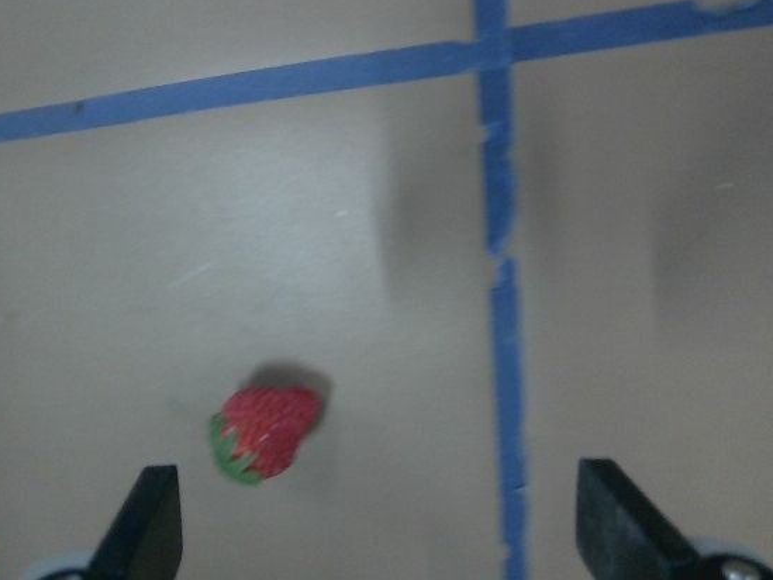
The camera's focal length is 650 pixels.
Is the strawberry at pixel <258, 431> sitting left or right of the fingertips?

That's left.

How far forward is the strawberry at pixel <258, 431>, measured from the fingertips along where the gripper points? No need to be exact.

About 6 cm along the axis.

